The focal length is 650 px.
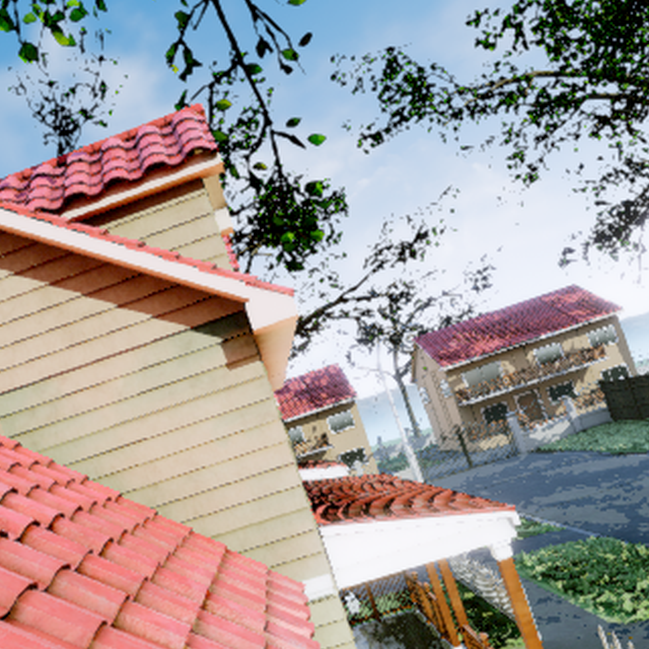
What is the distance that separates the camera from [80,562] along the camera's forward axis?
379 cm

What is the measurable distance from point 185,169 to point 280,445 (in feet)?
11.1

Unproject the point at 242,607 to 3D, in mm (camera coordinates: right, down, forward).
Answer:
(-592, 2076, 4481)

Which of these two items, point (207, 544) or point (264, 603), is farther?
point (207, 544)

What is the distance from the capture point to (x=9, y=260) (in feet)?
23.2

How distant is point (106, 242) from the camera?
22.7ft

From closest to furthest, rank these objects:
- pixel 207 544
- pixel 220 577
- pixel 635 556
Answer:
pixel 220 577, pixel 207 544, pixel 635 556

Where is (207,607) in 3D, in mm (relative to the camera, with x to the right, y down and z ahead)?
(-822, 2021, 4325)

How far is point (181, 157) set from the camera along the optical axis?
25.5ft

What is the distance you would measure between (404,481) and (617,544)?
323 inches

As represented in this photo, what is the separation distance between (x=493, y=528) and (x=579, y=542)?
13.0 metres

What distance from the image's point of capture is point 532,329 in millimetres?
53766

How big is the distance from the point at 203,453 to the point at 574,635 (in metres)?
8.88

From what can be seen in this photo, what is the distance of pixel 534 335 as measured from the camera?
173 ft

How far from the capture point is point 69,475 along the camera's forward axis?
6.35 m

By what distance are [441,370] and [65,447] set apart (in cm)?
4691

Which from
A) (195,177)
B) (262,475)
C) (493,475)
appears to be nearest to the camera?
(262,475)

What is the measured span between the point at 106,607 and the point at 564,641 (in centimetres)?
1103

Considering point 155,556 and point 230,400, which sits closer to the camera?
point 155,556

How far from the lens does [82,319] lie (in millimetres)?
7028

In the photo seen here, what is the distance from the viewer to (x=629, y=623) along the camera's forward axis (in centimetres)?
1205

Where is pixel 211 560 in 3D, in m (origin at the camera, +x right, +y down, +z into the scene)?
(-1.00, 2.11, 5.47)

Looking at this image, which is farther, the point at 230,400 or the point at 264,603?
the point at 230,400
